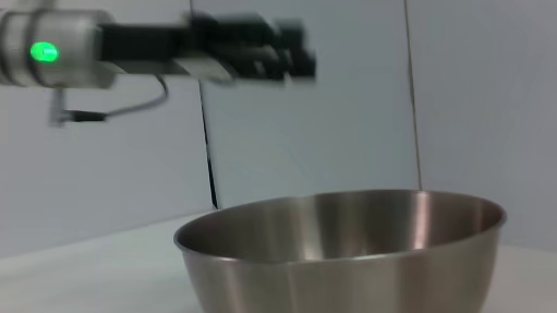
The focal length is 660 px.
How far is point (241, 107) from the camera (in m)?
0.976
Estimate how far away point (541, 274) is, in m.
0.582
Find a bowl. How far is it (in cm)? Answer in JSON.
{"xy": [344, 287], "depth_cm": 36.8}
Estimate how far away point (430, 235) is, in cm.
50.5
